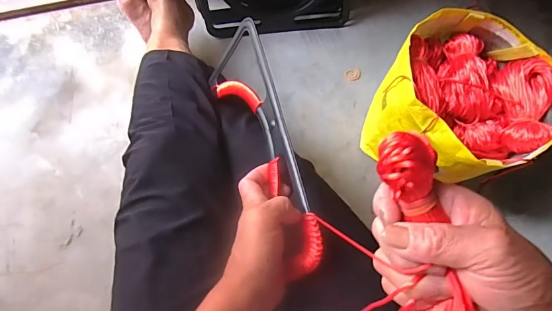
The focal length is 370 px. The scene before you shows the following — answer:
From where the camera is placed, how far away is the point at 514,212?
2.447 ft

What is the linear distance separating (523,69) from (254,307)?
21.27 inches

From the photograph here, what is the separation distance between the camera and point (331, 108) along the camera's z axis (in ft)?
2.657

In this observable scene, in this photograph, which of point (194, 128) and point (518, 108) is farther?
point (518, 108)

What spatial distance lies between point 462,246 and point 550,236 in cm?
68.4

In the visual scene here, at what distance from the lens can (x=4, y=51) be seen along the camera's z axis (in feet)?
2.728

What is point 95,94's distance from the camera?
82.4 centimetres

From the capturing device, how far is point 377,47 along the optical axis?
854mm

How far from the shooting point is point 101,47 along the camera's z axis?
845mm

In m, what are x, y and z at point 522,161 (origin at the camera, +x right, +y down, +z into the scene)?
(0.350, 0.009, 0.528)

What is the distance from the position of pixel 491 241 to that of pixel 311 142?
0.587 m

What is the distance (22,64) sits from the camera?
0.833 meters

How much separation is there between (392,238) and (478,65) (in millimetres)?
489

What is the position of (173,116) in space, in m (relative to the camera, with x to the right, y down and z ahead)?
(-0.132, -0.051, 0.479)

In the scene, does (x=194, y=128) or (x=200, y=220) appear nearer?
(x=200, y=220)

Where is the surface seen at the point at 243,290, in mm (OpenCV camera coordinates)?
(-27, 113, 311)

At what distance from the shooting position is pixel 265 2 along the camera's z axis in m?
0.796

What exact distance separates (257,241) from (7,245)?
67.1 centimetres

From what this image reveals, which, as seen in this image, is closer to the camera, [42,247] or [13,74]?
[42,247]

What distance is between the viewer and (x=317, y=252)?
35.3 centimetres

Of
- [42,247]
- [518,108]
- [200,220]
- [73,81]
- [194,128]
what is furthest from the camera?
[73,81]

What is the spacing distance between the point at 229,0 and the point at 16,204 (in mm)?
603

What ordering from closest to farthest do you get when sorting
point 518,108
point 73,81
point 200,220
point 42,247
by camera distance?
1. point 200,220
2. point 518,108
3. point 42,247
4. point 73,81
